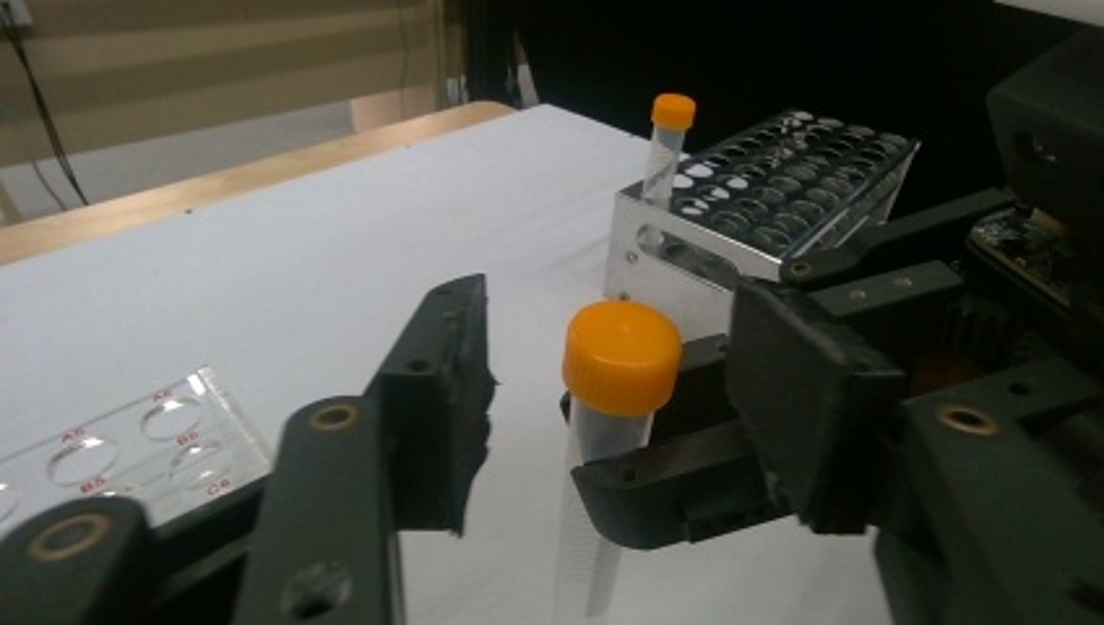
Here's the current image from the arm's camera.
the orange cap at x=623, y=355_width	2.0cm
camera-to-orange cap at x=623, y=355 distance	9.8cm
